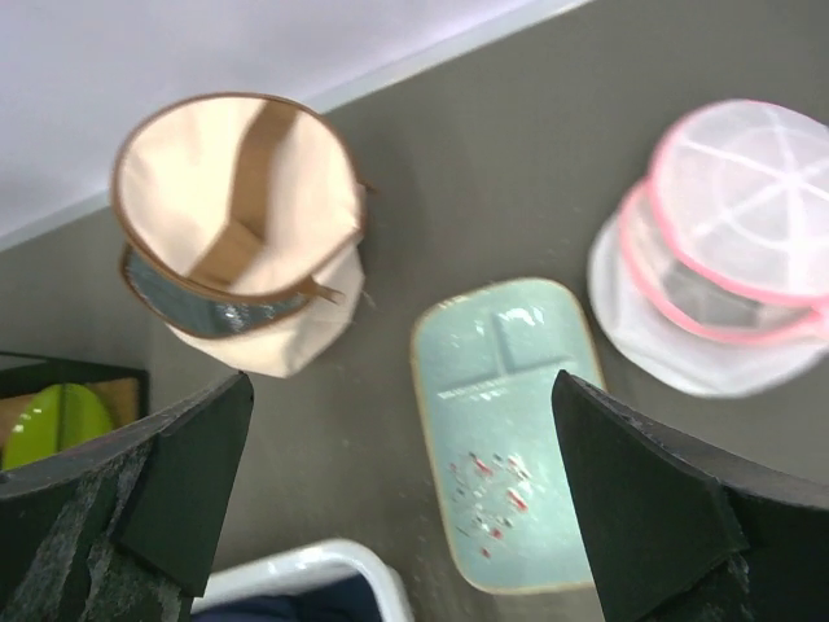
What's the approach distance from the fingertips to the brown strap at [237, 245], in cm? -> around 17.4 cm
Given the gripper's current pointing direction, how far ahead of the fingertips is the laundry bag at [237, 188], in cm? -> around 21.4 cm
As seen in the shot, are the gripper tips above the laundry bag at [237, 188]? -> no
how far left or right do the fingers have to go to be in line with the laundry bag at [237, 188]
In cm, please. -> 11.9 cm left
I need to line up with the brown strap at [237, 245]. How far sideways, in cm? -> 11.4 cm left
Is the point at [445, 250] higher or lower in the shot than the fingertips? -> higher
